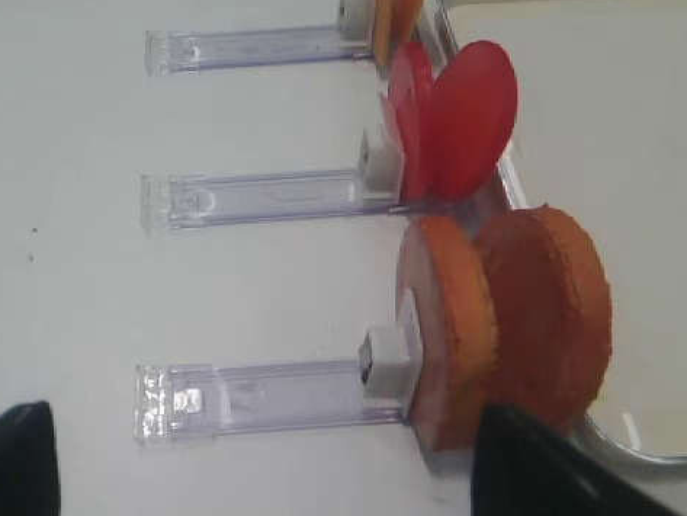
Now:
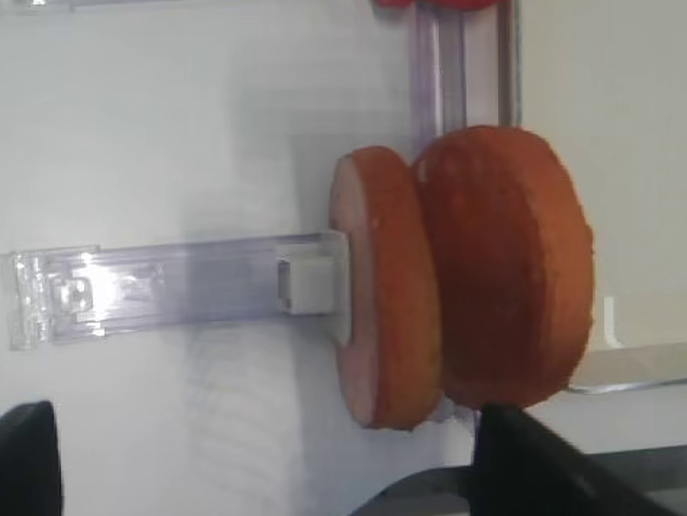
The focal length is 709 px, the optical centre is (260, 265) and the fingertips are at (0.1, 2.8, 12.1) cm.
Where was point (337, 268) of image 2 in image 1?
[408, 328]
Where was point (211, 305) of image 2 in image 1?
[304, 412]
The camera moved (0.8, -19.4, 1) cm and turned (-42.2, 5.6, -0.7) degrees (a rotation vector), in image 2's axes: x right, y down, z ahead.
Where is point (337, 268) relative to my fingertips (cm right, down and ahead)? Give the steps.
Same point in image 1: (408, 328)
Lens distortion: small
With the camera's turn undone = (408, 328) rotated by (42.2, -5.6, 0.7) degrees = (364, -266)
Shift in y = -266 - 268 = -534 px
Pixels from centre = -266 - 265 = -531 px
Depth = (focal length * move down - pixels from centre * move ahead) / shift = (709 * (-19.4) - (-531) * 1) / (-534) = (-13754.6 - (-531)) / (-534) = -13223.6 / (-534) = 24.8 cm
Right of the camera = (x - centre x) * depth / focal length = (337 - 260) * 24.8 / 709 = 2.7 cm
Down from the camera = (y - centre y) * depth / focal length = (268 - 265) * 24.8 / 709 = 0.1 cm
Offset = (right, down, depth) - fingertips = (2.7, 0.1, 24.8) - (0.1, 2.8, 12.1) = (2.6, -2.7, 12.7) cm
If I closed now, would that point be between the fingertips? no
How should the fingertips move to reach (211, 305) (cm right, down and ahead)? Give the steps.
Same point in image 1: (304, 412)
Lens distortion: small
With the camera's turn undone = (304, 412) rotated by (42.2, -5.6, 0.7) degrees = (234, -153)
Shift in y = -153 - 305 = -458 px
Pixels from centre = -153 - 265 = -418 px
Depth = (focal length * move down - pixels from centre * move ahead) / shift = (709 * (-19.4) - (-418) * 1) / (-458) = (-13754.6 - (-418)) / (-458) = -13336.6 / (-458) = 29.1 cm
Right of the camera = (x - centre x) * depth / focal length = (211 - 260) * 29.1 / 709 = -2.0 cm
Down from the camera = (y - centre y) * depth / focal length = (305 - 265) * 29.1 / 709 = 1.6 cm
Offset = (right, down, depth) - fingertips = (-2.0, 1.6, 29.1) - (0.1, 2.8, 12.1) = (-2.1, -1.2, 17.0) cm
If I closed now, would that point be between the fingertips? no
